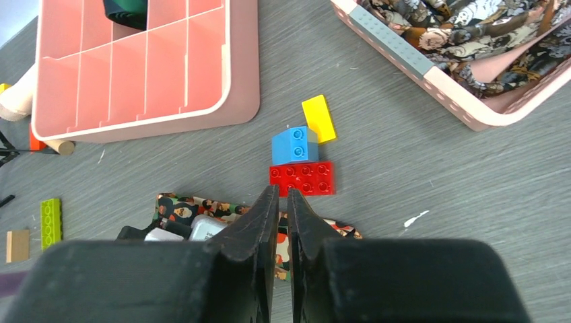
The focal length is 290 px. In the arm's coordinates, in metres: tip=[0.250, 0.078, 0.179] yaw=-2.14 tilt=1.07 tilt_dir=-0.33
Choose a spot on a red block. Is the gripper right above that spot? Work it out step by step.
Red block: at (310, 176)
Going straight down, the gripper lands at: (349, 199)
Error right in the picture ≈ -0.029 m
Error up in the picture ≈ 0.022 m
Picture right, in the arm's axes = (cos(yaw), sin(yaw)) = (cos(-2.14), sin(-2.14)) = (-0.539, -0.842)
Picture up, in the arm's axes = (-sin(yaw), cos(yaw)) = (0.842, -0.539)
Move = error right × picture right + error up × picture up = -0.029 × (-0.539, -0.842) + 0.022 × (0.842, -0.539) = (0.034, 0.013) m
Goal = tip + move = (0.250, 0.078) + (0.034, 0.013) = (0.284, 0.091) m
Distance to move = √(0.034² + 0.013²) = 0.036 m
Lined up (within 0.02 m)? 0.036 ≥ 0.02, so no
